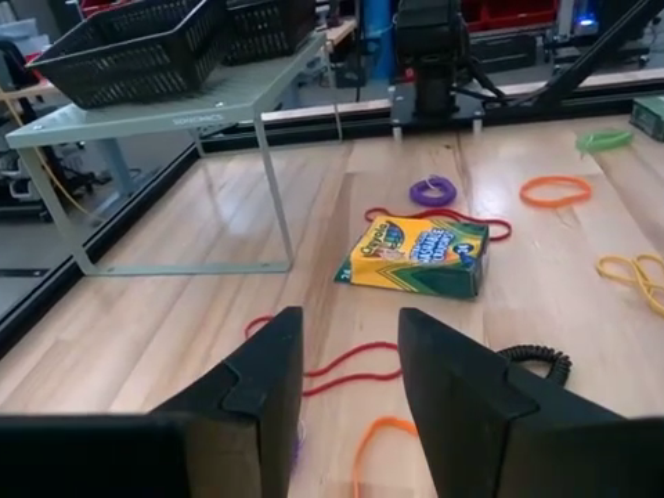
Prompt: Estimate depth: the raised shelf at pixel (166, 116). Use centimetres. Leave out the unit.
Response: 33.9

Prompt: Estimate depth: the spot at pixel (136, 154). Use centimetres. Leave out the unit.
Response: 300.8

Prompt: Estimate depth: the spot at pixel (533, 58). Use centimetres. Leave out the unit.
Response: 335.4

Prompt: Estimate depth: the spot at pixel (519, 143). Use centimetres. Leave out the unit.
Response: 56.2

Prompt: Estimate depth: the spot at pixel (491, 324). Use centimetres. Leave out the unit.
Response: 31.6

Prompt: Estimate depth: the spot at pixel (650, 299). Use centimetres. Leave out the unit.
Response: 31.1

